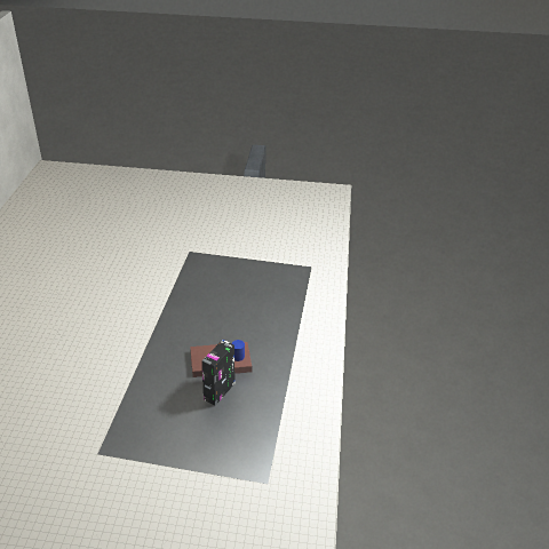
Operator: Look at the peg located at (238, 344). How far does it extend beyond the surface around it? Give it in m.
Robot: 0.028
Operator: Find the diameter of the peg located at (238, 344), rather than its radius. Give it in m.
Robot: 0.021
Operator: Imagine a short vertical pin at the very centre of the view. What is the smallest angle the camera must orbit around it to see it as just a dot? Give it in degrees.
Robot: 52
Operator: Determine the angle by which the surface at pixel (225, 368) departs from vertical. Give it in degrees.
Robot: 0
